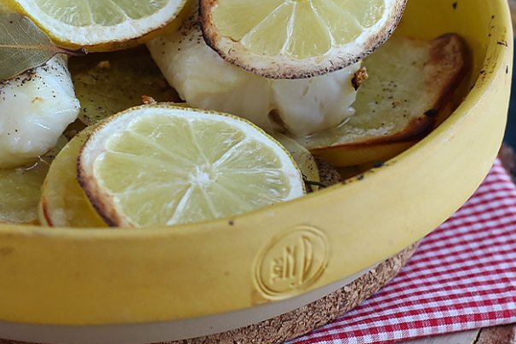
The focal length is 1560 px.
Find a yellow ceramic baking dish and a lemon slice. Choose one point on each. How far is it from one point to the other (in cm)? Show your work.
Yellow ceramic baking dish: pixel (89, 261), depth ≈ 38.0 cm
Lemon slice: pixel (182, 167), depth ≈ 41.1 cm
Gap in the image plane ≈ 3.2 cm
Depth gap = 41.1 - 38.0 = 3.1 cm
Straight-line distance = √(gap in the image plane² + depth gap²) = √(3.2² + 3.1²) = 4.5 cm
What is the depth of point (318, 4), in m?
0.445
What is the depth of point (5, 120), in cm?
44.1
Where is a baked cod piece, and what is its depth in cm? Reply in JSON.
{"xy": [7, 102], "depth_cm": 44.3}
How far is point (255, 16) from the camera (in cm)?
44.6
